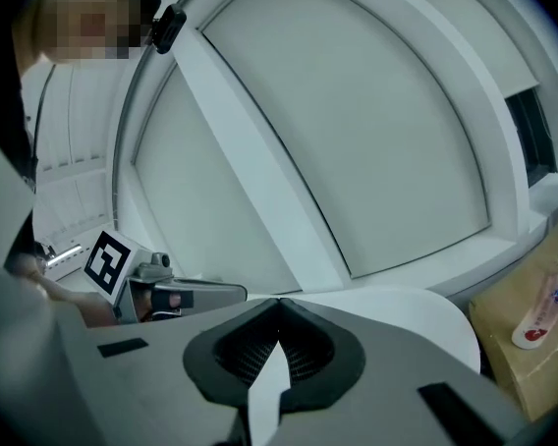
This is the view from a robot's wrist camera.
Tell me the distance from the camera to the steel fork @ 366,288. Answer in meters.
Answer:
not in view
Depth order question: does pixel 373,188 come after pixel 177,202 going away from the camera?
Answer:
nope
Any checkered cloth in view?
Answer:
nope
Distance of the pale wall panels @ 357,145 from camera < 0.8 metres?
Answer:
yep
